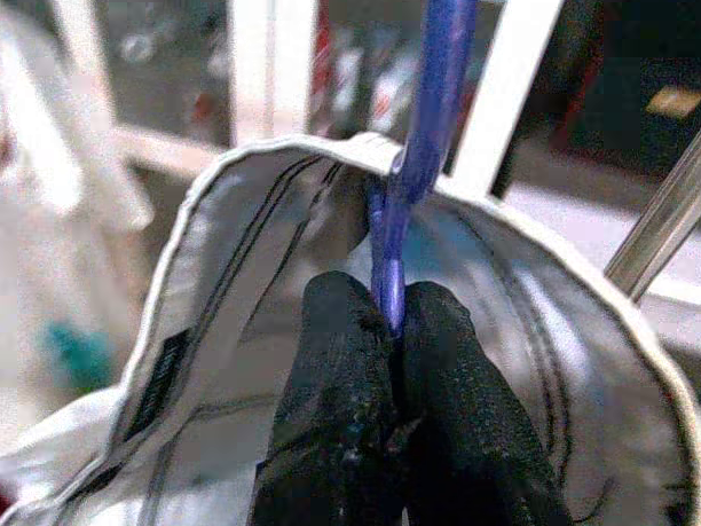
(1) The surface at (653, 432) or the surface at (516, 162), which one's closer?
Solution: It's the surface at (653, 432).
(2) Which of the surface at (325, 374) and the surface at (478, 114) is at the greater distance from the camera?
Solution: I think the surface at (478, 114).
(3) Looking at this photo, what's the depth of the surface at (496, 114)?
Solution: 24.1 in from the camera.
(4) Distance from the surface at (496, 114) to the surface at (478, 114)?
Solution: Roughly 0.9 in in a straight line.
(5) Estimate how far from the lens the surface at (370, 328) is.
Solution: About 2.8 in from the camera.
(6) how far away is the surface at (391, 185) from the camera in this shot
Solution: I'd say 3.0 in.
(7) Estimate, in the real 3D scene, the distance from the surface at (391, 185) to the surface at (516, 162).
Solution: Best guess: 25.1 in.
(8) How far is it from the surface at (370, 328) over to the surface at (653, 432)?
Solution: Close to 2.0 in.
